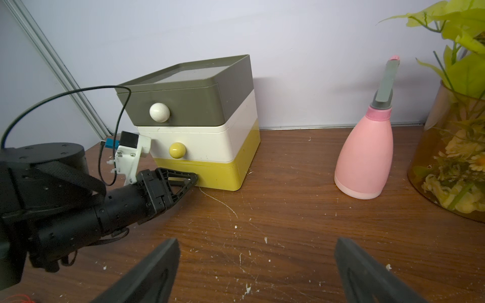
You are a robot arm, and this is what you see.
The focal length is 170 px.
### If the end effector should aim straight at the drawer near (x=204, y=105), what in-plane move is needed?
7 centimetres left and 3 centimetres up should do it.

### How far must the arm move sideways so the gripper is aligned with the potted plant near (x=451, y=157)?
From here, 30 centimetres right.

### How far forward must the end effector still travel before its fingertips draw even with the pink bottle near (x=364, y=154)?
18 centimetres along the approach axis.

### Where does the pink bottle near (x=364, y=154) sit laterally compared with the fingertips?
Looks like 18 centimetres right.

### What forward advance puts the fingertips level with the potted plant near (x=451, y=157)?
Approximately 16 centimetres.

### What's the distance to the drawer near (x=204, y=105) from the camera position?
The drawer near (x=204, y=105) sits about 26 centimetres away.

